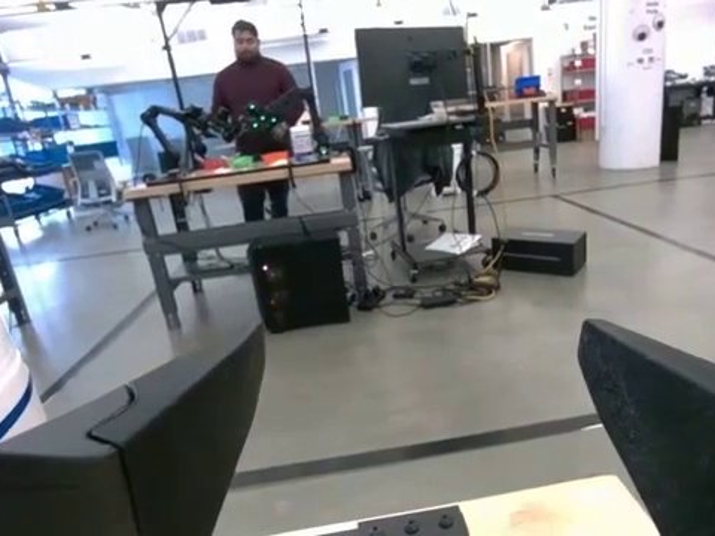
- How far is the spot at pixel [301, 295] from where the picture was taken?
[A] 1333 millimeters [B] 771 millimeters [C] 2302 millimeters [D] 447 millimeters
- C
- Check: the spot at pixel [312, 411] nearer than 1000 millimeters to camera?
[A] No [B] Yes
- A
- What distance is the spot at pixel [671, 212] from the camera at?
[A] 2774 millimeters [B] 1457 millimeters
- A
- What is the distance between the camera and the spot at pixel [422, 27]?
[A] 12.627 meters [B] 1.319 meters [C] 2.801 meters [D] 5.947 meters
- C
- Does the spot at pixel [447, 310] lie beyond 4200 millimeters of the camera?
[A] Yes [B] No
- B
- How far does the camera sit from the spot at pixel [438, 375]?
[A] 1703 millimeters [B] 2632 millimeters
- A
